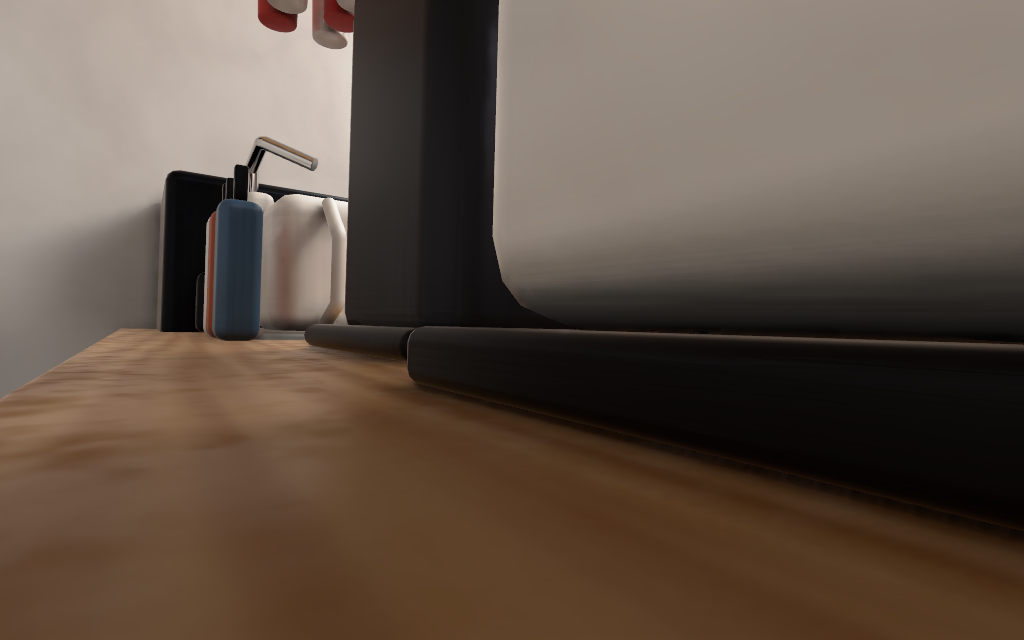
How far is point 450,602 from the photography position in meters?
0.068

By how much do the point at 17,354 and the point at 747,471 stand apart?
1851 mm

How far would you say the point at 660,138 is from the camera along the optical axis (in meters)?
0.183

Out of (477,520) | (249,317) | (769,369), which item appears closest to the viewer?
(477,520)

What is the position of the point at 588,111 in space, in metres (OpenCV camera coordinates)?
(0.032, -0.086, 0.213)

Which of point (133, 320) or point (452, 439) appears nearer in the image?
point (452, 439)

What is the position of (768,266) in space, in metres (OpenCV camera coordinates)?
(0.079, -0.017, 0.160)

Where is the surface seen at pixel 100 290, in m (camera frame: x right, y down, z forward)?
(-1.172, -0.084, 1.473)

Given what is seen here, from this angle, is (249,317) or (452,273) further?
(249,317)

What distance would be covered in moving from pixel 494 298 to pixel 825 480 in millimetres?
422

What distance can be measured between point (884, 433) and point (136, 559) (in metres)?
0.138

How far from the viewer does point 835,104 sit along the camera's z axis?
13.7cm

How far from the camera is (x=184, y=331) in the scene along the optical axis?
4.138ft

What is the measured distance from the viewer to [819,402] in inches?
4.68

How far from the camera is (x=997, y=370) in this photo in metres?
0.096

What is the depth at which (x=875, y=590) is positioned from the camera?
0.074 meters

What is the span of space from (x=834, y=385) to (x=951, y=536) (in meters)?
0.034

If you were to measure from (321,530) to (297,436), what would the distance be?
0.262 feet

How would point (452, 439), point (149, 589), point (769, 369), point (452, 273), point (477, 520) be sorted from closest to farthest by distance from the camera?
point (149, 589) < point (477, 520) < point (769, 369) < point (452, 439) < point (452, 273)

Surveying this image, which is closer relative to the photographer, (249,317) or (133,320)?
(249,317)

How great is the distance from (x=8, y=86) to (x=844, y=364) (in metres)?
1.973

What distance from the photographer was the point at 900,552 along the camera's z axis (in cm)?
8.7

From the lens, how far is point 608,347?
17.5 centimetres
